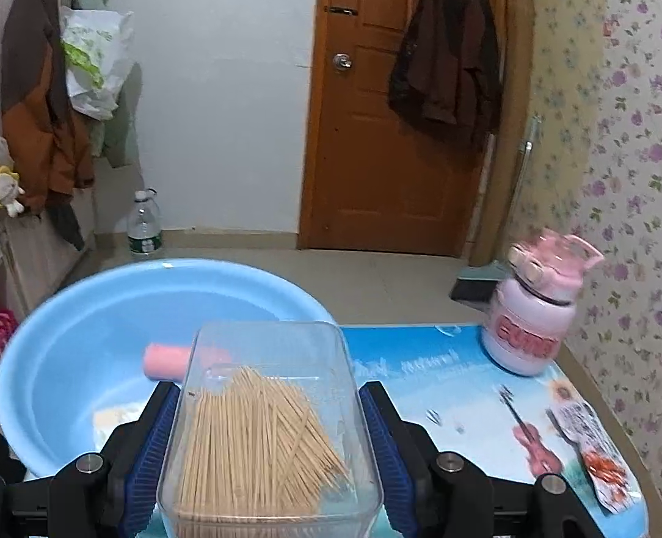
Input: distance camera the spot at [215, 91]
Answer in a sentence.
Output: The range from the camera to the spot at [215, 91] is 1.40 meters.
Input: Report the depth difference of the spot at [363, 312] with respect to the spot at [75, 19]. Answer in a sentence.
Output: Seen from the camera, the spot at [363, 312] lies further off than the spot at [75, 19] by about 0.68 meters.
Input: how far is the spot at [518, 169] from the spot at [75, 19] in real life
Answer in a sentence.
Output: The distance of the spot at [75, 19] from the spot at [518, 169] is about 1.80 meters.
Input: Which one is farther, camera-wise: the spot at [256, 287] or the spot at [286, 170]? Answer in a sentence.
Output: Ranking the spot at [256, 287] and the spot at [286, 170] by depth, the farther comes out as the spot at [286, 170].
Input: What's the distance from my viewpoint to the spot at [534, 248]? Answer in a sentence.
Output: The spot at [534, 248] sits 0.38 meters from the camera.
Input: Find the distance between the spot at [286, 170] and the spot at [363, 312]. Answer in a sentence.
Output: The spot at [363, 312] lies at a distance from the spot at [286, 170] of about 0.71 meters.
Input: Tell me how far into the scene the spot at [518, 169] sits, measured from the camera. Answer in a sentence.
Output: The camera sees the spot at [518, 169] at a depth of 1.51 meters.
